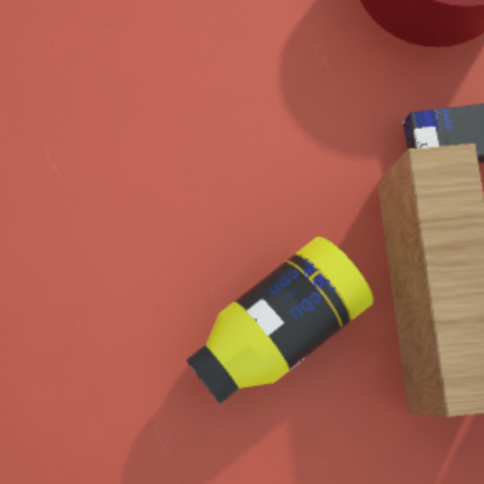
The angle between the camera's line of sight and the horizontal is 77°.
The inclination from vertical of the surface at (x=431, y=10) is 0°.
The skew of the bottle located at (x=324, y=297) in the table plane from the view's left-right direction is 39°.
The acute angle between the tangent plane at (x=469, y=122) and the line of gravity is 90°.
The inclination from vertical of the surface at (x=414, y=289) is 0°.
